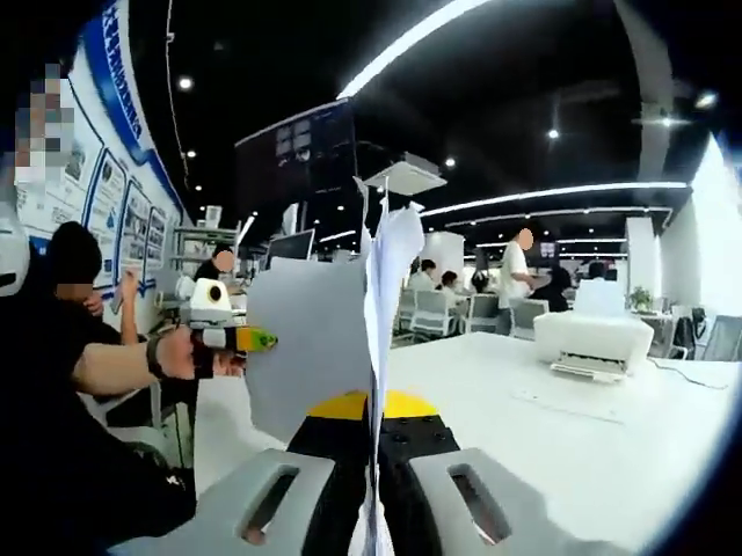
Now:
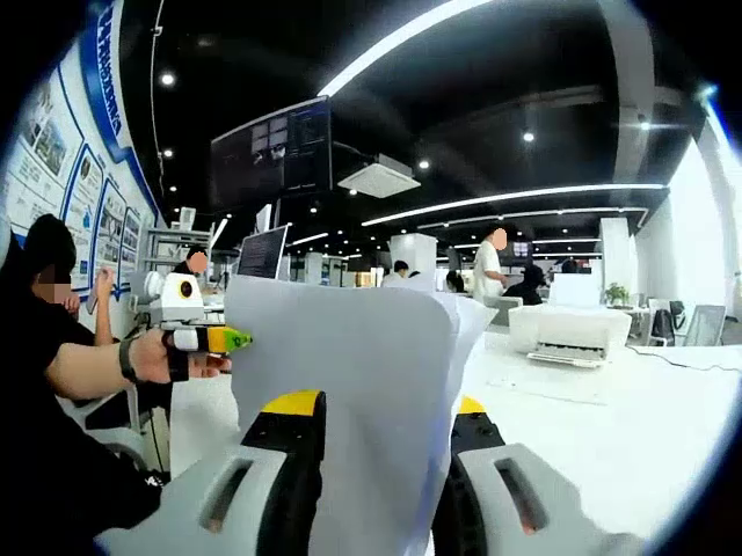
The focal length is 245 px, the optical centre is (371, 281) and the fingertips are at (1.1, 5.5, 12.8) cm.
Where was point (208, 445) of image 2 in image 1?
[231, 445]
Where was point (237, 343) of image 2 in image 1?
[263, 342]
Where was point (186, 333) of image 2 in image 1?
[214, 331]
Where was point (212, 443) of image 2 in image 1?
[236, 443]
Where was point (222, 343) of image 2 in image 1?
[249, 342]
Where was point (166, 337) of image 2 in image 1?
[194, 335]
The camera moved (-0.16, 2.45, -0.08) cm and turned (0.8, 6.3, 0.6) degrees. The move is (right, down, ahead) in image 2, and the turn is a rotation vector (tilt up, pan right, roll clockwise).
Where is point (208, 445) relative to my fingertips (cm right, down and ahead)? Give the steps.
Same point in image 1: (231, 445)
Lens distortion: too large to triangulate
Depth ~ 19.9 cm
Right of the camera ~ -20.2 cm
Down from the camera ~ 20.2 cm
From the fingertips = (right, down, depth) - fingertips = (-20.2, 20.2, 19.9) - (1.1, 5.5, 12.8) = (-21.3, 14.7, 7.1) cm
Is that point where the fingertips would close? no
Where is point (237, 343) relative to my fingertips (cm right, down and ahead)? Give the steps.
Same point in image 1: (263, 342)
Lens distortion: too large to triangulate
Depth ~ 21.3 cm
Right of the camera ~ -13.5 cm
Down from the camera ~ 6.2 cm
From the fingertips = (right, down, depth) - fingertips = (-13.5, 6.2, 21.3) - (1.1, 5.5, 12.8) = (-14.6, 0.7, 8.5) cm
Is that point where the fingertips would close? no
